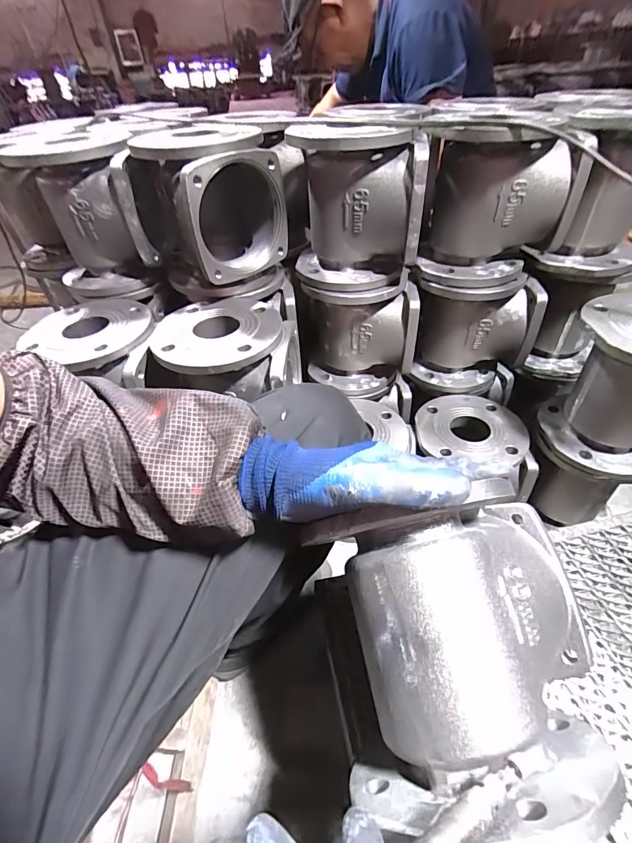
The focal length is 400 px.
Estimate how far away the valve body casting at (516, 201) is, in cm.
57.3
